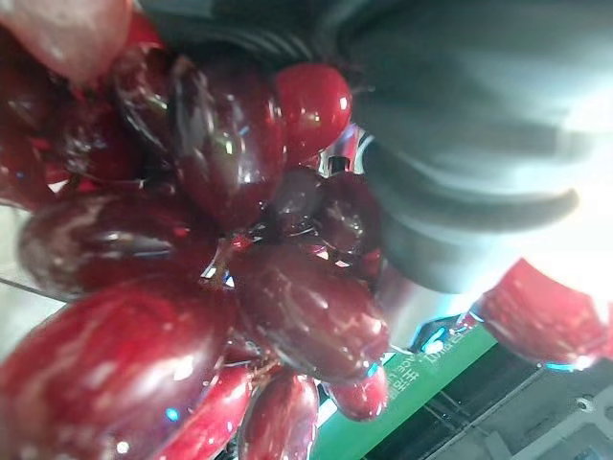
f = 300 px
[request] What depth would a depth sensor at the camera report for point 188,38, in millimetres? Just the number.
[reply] 68
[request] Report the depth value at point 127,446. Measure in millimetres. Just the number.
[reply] 53
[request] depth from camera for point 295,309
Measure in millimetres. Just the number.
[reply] 68
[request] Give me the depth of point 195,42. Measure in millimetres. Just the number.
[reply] 68
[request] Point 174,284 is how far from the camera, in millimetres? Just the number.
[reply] 70
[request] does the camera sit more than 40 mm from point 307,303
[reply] yes
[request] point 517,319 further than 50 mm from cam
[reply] yes
